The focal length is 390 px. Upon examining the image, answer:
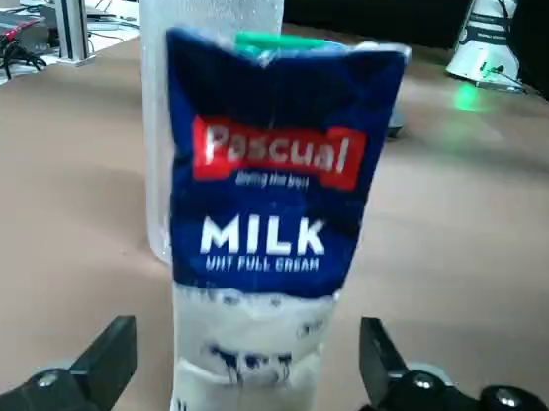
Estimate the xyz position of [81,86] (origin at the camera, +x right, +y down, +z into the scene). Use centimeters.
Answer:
(-33.0, -20.4, 64.5)

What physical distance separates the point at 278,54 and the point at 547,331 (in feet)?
1.109

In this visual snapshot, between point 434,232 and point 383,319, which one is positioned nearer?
point 383,319

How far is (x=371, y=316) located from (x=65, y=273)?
0.235 meters

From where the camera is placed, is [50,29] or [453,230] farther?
[50,29]

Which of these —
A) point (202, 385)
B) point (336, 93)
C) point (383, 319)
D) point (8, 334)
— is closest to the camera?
point (336, 93)

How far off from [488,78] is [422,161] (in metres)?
0.753

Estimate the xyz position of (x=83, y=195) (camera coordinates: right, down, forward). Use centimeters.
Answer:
(-19.0, -1.0, 37.8)

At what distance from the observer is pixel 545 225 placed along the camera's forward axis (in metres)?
0.454

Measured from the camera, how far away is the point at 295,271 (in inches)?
4.71

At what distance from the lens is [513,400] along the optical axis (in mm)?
89

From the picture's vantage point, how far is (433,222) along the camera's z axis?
1.396 ft

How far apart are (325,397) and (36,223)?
0.278 m

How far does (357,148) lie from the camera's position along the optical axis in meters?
0.101

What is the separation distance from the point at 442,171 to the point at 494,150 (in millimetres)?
174

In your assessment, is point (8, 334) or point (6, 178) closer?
point (8, 334)

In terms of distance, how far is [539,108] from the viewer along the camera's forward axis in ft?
3.190

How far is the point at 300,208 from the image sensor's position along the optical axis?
0.110 meters

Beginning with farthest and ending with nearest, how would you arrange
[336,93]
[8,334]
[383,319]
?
1. [383,319]
2. [8,334]
3. [336,93]

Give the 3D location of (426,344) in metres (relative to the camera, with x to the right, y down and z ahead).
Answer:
(0.111, 0.101, 0.281)

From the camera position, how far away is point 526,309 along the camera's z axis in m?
0.326

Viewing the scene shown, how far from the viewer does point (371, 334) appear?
124 mm

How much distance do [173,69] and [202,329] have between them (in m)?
0.085
